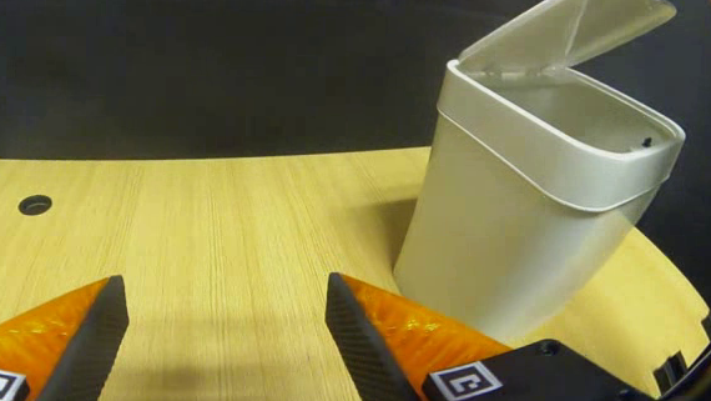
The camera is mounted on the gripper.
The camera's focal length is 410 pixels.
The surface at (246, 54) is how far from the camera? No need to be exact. Somewhere near 46 centimeters.
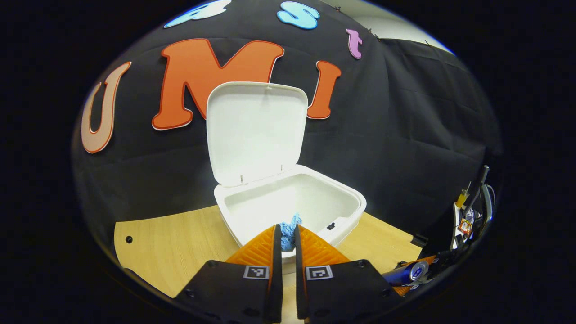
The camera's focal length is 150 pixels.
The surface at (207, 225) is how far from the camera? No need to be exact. Somewhere near 41 centimeters.
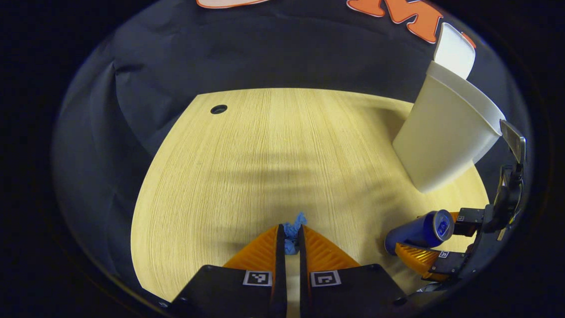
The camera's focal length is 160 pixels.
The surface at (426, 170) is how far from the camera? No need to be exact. Somewhere near 18 centimeters.
